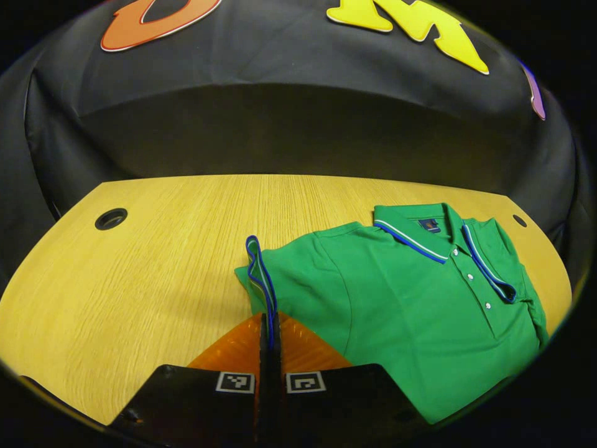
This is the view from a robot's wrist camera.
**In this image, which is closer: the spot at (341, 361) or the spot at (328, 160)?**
the spot at (341, 361)

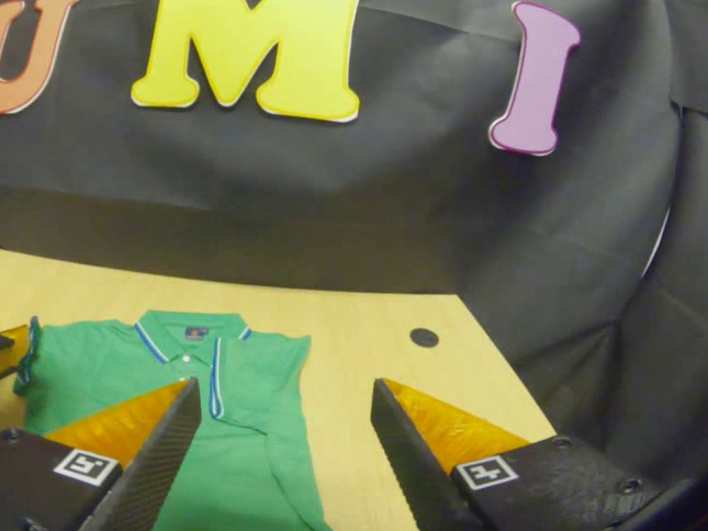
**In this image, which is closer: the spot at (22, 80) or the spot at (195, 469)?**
the spot at (195, 469)

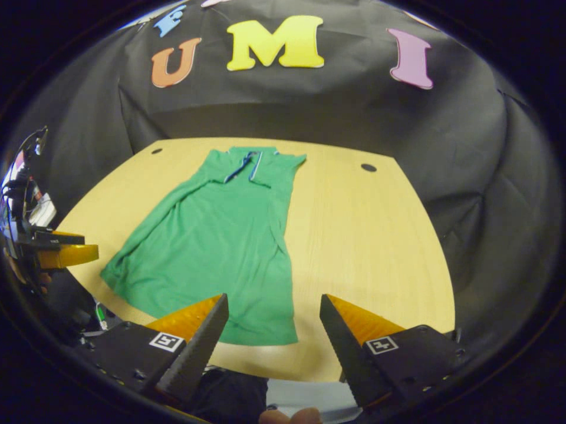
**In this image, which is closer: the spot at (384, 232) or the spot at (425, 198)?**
the spot at (384, 232)

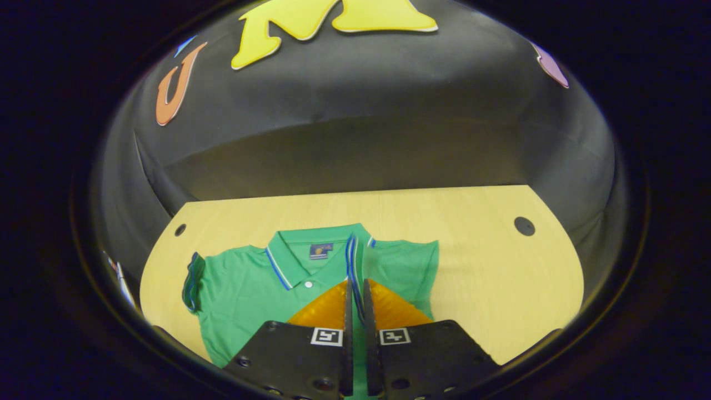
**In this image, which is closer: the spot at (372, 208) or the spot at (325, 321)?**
the spot at (325, 321)

